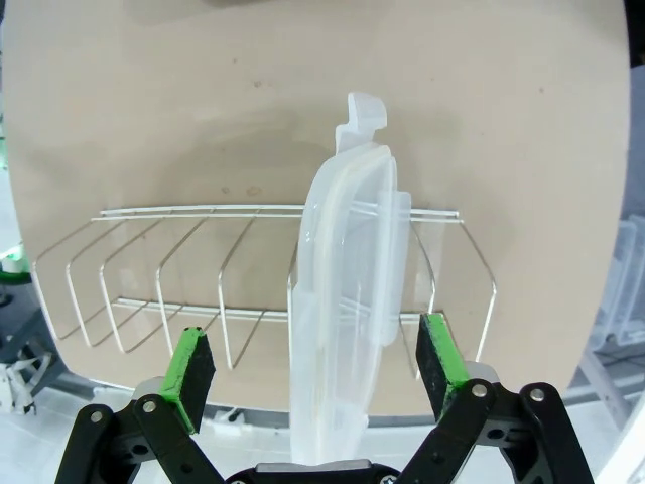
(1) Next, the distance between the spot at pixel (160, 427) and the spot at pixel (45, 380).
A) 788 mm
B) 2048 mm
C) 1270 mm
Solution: B) 2048 mm
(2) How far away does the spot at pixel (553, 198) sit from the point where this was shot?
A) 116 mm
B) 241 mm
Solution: B) 241 mm
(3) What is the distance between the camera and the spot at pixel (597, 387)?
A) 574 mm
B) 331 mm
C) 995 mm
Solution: A) 574 mm
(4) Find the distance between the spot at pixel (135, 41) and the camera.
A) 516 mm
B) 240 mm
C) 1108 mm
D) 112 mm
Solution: B) 240 mm
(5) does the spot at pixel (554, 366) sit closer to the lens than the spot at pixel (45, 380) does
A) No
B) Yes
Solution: B) Yes
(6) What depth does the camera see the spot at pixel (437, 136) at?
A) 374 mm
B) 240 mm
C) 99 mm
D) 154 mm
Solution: B) 240 mm
